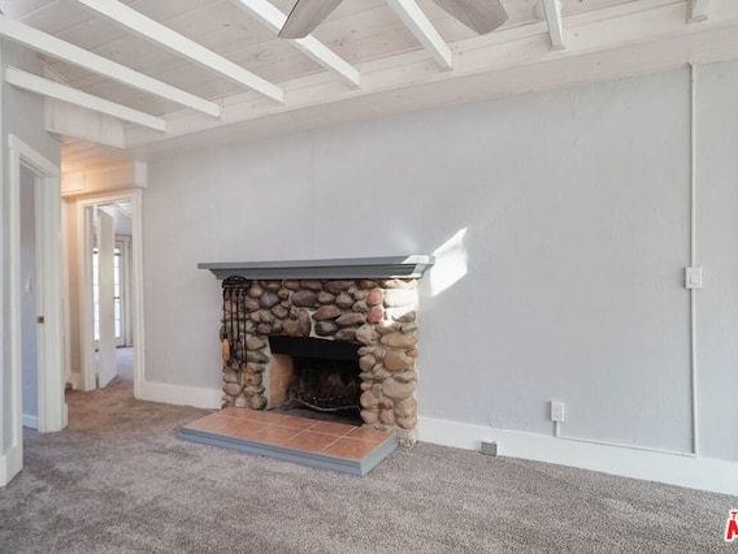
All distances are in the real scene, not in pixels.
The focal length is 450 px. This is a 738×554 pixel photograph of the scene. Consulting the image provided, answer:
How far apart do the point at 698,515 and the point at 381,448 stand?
1649 mm

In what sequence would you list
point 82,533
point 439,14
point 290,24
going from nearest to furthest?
point 290,24 < point 82,533 < point 439,14

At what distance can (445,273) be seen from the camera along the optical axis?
10.1ft

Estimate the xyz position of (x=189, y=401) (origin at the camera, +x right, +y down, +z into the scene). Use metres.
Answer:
(-1.62, 1.12, 4.10)

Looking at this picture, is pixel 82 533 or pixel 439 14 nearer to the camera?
pixel 82 533

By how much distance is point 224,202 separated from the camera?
13.0 ft

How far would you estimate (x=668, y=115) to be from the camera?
8.25 feet

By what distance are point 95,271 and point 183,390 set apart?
2.18 metres

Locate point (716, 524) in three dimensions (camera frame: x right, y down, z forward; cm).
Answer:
(161, 115, 209)

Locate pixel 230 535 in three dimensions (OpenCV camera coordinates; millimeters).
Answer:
(-620, 1156, 2031)

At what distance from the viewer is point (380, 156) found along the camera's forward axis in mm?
3277

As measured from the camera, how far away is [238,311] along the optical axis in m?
3.73

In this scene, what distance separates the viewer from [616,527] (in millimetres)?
2064

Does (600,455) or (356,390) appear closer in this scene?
(600,455)

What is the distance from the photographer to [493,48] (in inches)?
99.8

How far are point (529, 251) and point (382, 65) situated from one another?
1480mm

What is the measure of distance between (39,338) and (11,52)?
200 cm

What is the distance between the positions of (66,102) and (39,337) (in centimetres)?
176

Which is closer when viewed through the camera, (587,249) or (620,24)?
(620,24)

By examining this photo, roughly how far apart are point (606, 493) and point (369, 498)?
124 centimetres

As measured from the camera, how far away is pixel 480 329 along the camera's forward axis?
2.97m

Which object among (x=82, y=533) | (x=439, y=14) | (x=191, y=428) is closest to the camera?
(x=82, y=533)

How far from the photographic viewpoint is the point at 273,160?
372 centimetres
